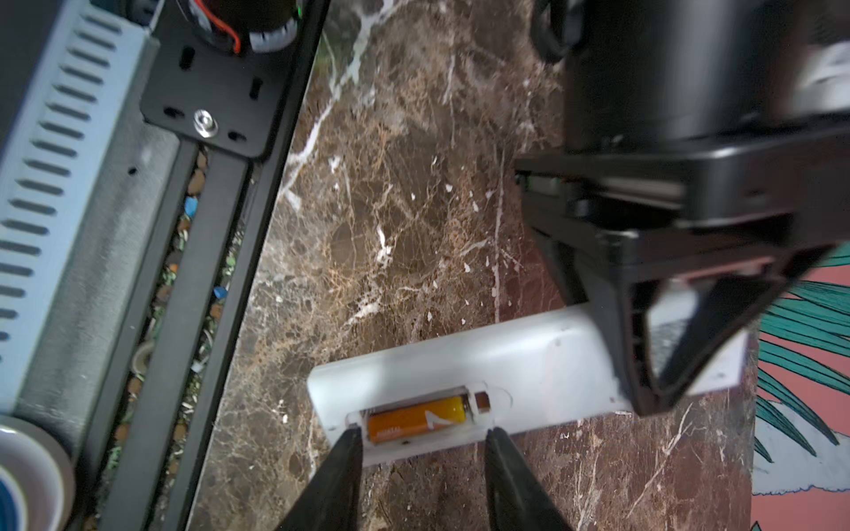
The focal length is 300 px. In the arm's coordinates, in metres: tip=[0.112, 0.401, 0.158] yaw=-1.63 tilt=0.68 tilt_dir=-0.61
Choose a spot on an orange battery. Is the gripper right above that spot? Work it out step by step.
Orange battery: pixel (416, 421)
Where the gripper would land: (386, 410)
Offset right in the picture ≈ 0.012 m
Offset up in the picture ≈ -0.005 m
Picture right, in the arm's axes = (cos(yaw), sin(yaw)) = (cos(-1.63), sin(-1.63)) = (-0.059, -0.998)
Picture up, in the arm's axes = (-sin(yaw), cos(yaw)) = (0.998, -0.059)
Move = offset right × picture right + offset up × picture up = 0.012 × (-0.059, -0.998) + (-0.005) × (0.998, -0.059) = (-0.006, -0.012) m
Target = tip + move = (0.112, 0.401) + (-0.006, -0.012) = (0.106, 0.389) m
Distance to move = √((-0.006)² + (-0.012)²) = 0.013 m
Lined up (within 0.02 m)? 0.013 < 0.02, so yes
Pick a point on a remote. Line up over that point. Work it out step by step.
Remote: pixel (506, 363)
Where the gripper would land: (386, 410)
Offset right in the picture ≈ 0.042 m
Offset up in the picture ≈ 0.019 m
Picture right, in the arm's axes = (cos(yaw), sin(yaw)) = (cos(-1.63), sin(-1.63)) = (-0.059, -0.998)
Picture up, in the arm's axes = (-sin(yaw), cos(yaw)) = (0.998, -0.059)
Move = offset right × picture right + offset up × picture up = 0.042 × (-0.059, -0.998) + 0.019 × (0.998, -0.059) = (0.016, -0.043) m
Target = tip + move = (0.112, 0.401) + (0.016, -0.043) = (0.128, 0.358) m
Distance to move = √(0.016² + (-0.043)²) = 0.046 m
Lined up to begin with (within 0.02 m)? 0.046 ≥ 0.02, so no
